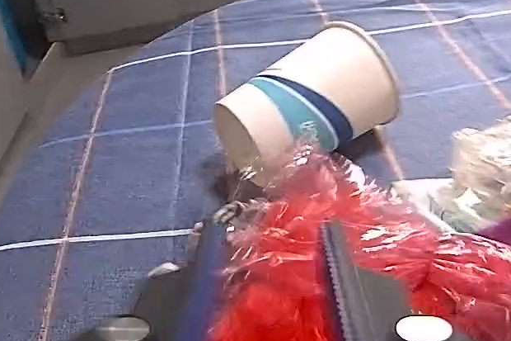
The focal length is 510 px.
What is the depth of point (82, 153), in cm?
30.6
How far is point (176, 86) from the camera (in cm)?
36.2
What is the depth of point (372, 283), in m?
0.093
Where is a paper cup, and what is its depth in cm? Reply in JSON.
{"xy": [333, 90], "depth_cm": 26.1}
